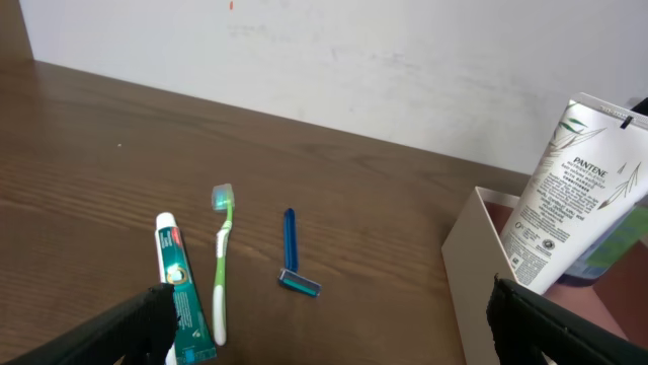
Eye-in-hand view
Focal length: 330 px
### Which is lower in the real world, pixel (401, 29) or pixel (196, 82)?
Pixel (196, 82)

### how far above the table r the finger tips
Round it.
17cm

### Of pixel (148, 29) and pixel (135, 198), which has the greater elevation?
Pixel (148, 29)

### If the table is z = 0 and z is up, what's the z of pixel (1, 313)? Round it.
0cm

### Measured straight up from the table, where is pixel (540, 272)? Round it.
8cm

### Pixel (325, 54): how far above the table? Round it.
13cm

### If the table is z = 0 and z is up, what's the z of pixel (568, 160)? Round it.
17cm

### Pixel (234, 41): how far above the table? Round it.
11cm

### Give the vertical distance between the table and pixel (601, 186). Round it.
16cm

